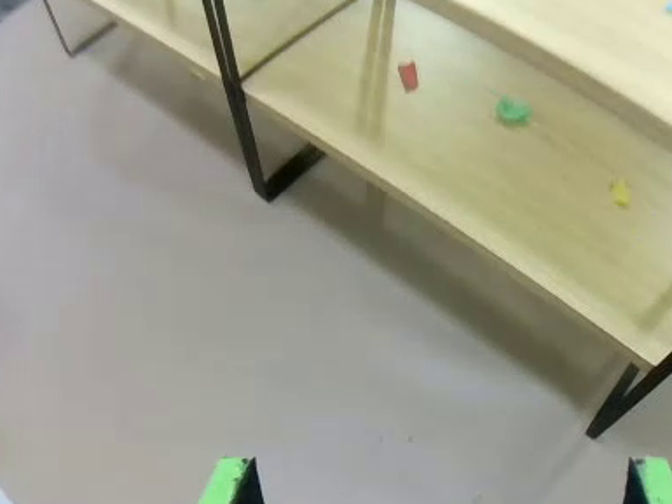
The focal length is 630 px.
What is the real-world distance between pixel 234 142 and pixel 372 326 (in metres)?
0.273

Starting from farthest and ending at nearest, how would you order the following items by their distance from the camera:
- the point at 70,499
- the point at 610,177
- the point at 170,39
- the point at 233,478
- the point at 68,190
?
the point at 68,190
the point at 170,39
the point at 70,499
the point at 610,177
the point at 233,478

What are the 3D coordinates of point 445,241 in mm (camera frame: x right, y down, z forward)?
(107, -11, 610)

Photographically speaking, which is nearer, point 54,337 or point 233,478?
point 233,478

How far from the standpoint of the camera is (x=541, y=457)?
495 mm

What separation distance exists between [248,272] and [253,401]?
0.130 m

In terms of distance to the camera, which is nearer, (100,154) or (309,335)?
(309,335)

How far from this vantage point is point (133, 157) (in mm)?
701

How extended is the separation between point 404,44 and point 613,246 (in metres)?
0.252

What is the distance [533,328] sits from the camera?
0.556 m

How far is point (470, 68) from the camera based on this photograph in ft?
1.671

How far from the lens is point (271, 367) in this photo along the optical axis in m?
0.560

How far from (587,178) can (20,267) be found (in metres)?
0.576

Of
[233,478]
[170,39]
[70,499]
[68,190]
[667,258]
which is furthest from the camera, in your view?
[68,190]

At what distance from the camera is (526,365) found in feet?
1.768

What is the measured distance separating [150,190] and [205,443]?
289mm

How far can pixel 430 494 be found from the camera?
49.0 centimetres

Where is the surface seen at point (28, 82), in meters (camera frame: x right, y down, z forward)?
(-0.432, -0.241, 0.797)

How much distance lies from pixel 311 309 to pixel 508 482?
23.7 centimetres

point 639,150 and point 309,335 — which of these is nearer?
point 639,150

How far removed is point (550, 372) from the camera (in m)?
0.533

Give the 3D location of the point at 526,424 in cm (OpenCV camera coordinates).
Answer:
(16.3, 14.8, 51.2)

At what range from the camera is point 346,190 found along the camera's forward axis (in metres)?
0.652
